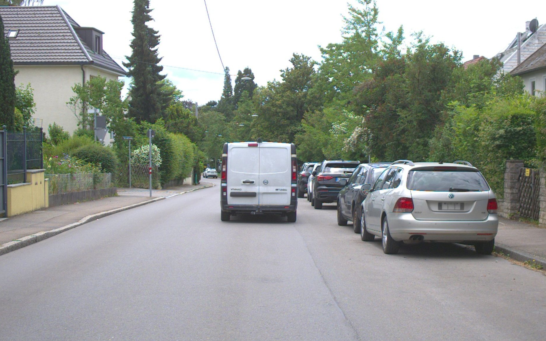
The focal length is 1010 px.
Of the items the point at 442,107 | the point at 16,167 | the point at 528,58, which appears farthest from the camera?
the point at 528,58

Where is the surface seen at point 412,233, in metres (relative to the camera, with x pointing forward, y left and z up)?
(15.23, -2.10, -0.94)

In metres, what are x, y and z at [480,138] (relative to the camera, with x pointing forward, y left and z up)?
(26.27, -5.40, 0.82)

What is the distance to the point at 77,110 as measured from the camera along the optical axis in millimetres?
60571

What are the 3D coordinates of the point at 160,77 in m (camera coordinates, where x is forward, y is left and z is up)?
(76.69, 8.58, 7.08)

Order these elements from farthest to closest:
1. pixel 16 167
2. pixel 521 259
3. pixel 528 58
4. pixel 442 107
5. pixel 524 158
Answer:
pixel 528 58, pixel 442 107, pixel 16 167, pixel 524 158, pixel 521 259

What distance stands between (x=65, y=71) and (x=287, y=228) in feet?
135

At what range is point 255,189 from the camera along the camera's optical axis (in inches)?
917

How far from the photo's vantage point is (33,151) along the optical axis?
93.8 ft

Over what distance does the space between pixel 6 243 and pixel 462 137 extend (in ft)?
61.2

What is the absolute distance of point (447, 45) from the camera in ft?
116

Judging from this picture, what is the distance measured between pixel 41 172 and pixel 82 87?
113ft

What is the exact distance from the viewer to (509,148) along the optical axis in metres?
24.0

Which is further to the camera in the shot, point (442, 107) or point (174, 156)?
point (174, 156)

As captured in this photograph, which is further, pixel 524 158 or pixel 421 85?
pixel 421 85

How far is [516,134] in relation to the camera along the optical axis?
23400 millimetres

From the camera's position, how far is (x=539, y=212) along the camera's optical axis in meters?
22.1

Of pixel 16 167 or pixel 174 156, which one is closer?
pixel 16 167

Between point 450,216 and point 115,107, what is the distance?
43022mm

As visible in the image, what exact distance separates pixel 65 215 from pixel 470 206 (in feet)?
45.2

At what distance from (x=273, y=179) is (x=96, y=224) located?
4.39m

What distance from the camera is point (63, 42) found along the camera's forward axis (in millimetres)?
61634

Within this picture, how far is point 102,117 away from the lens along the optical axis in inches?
2233
